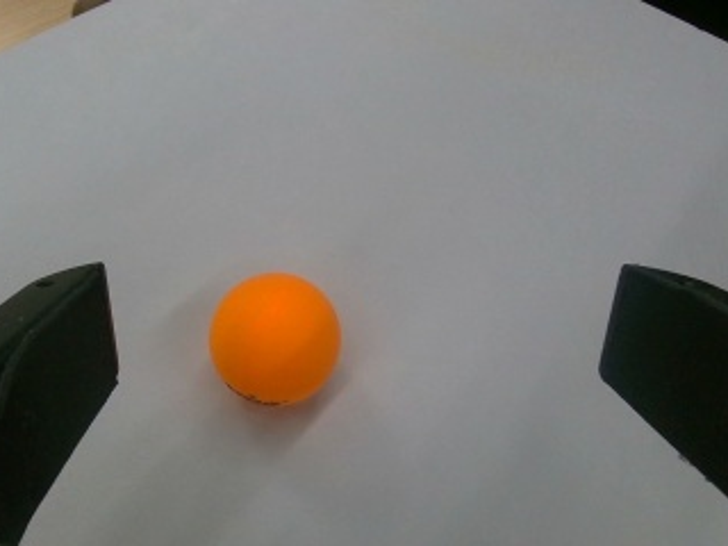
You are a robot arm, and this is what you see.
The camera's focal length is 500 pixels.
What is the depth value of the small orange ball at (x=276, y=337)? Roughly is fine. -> 5 inches
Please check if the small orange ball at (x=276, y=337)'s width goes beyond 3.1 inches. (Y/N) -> N
